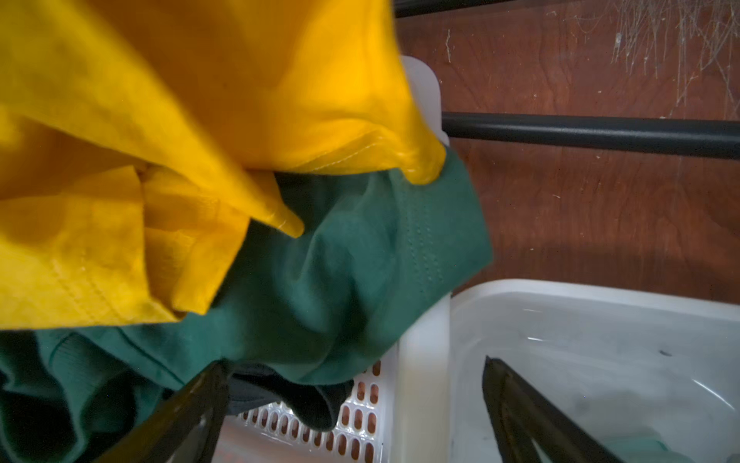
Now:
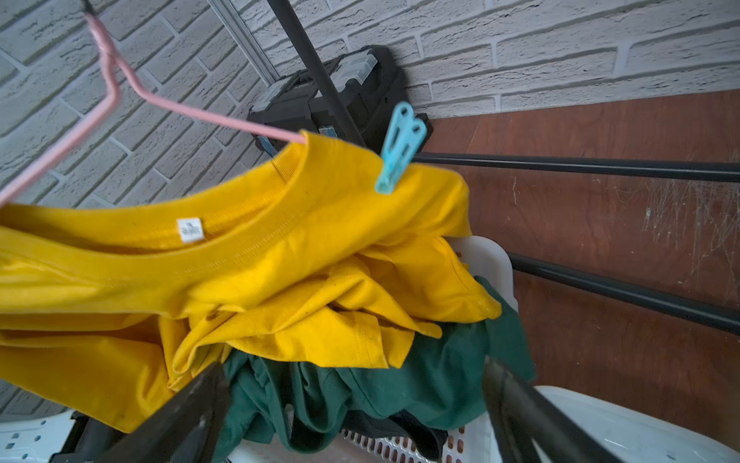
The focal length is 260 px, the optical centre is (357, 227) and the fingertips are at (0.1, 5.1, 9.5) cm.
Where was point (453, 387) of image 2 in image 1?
[333, 310]
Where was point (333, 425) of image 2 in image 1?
[81, 436]
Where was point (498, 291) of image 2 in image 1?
[426, 123]
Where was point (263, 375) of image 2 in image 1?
out of view
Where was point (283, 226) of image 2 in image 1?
out of view
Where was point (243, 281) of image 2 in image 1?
out of view
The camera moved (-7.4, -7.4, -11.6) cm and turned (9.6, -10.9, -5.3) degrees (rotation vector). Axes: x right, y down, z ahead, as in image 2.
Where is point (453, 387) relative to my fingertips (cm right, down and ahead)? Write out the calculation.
In image 1: (333, 310)
Lens distortion: small
Without the rotation = (333, 310) rotated by (-9.6, 10.9, 5.3) degrees = (372, 361)
Parallax in x = 372 - 453 = -81 px
Pixels from centre = 372 - 357 = 15 px
Depth = (focal length * move right - pixels from centre * move ahead) / parallax = (260 * (-7.4) - 15 * (-11.6)) / (-81) = (-1924 - (-174)) / (-81) = -1750 / (-81) = 21.6 cm
Right of the camera ≈ 8.0 cm
Down from the camera ≈ 12.4 cm
Offset = (right, down, depth) - fingertips = (8.0, 12.4, 21.6) - (0.1, 5.1, 9.5) = (7.9, 7.3, 12.1) cm
Between the fingers? no
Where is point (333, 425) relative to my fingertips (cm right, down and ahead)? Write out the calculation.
In image 1: (81, 436)
Lens distortion: small
Without the rotation = (81, 436) rotated by (-9.6, 10.9, 5.3) degrees = (123, 446)
Parallax in x = 123 - 333 = -210 px
Pixels from centre = 123 - 357 = -234 px
Depth = (focal length * move right - pixels from centre * move ahead) / parallax = (260 * (-7.4) - (-234) * (-11.6)) / (-210) = (-1924 - 2714.4) / (-210) = -4638.4 / (-210) = 22.1 cm
Right of the camera ≈ -2.0 cm
Down from the camera ≈ 15.7 cm
Offset = (right, down, depth) - fingertips = (-2.0, 15.7, 22.1) - (0.1, 5.1, 9.5) = (-2.1, 10.6, 12.6) cm
Between the fingers? no
